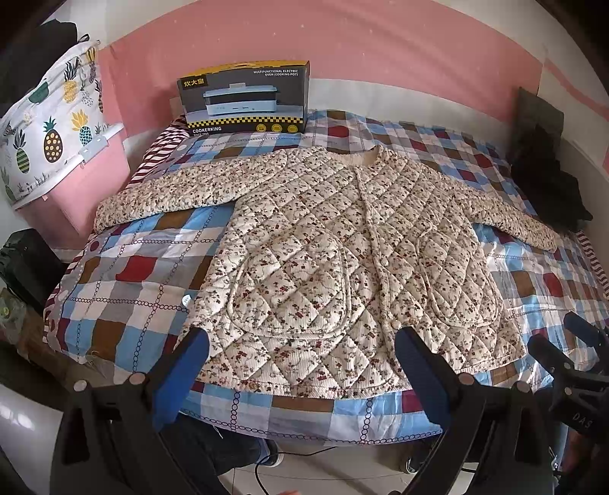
**Point (402, 414) closer than point (257, 110)? (yes/no)**
Yes.

**Depth estimate for point (109, 206), please.**
0.423 metres.

**How far are point (432, 298) and point (109, 206) from each other?**
0.695 metres.

**Is it point (140, 141) or point (315, 102) that's farther from the camera?**
Point (140, 141).

**Does point (262, 301) fall at a range of less than 0.2 metres from the camera? (yes/no)**
No.

**distance camera point (432, 298)**
0.291 metres.

